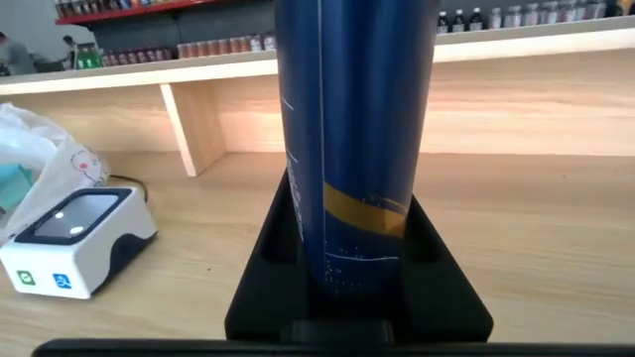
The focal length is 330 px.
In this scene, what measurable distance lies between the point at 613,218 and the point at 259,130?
20.00 inches

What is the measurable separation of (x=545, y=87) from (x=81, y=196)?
23.67 inches

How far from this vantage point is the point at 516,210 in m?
0.384

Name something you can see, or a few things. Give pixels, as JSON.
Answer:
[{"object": "tube", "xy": [353, 139]}]

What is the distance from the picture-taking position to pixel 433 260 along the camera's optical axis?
3.21 inches

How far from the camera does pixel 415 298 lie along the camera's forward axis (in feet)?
0.232

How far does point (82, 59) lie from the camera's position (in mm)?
2116

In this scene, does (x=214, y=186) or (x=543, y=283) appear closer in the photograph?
(x=543, y=283)

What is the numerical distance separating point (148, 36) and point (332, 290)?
2740mm

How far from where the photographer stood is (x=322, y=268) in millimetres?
74

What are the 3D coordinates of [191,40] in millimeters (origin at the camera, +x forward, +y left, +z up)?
(2228, 865, 984)

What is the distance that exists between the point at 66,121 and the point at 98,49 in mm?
1930

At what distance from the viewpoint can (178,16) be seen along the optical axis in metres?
2.160

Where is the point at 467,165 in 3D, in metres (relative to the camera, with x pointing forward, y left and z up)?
(0.481, -0.221, 0.026)

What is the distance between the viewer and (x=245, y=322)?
0.218 ft

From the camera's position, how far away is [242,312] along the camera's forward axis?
6.8cm

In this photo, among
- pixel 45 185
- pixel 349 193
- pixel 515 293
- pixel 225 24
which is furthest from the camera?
pixel 225 24

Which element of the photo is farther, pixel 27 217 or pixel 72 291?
pixel 27 217
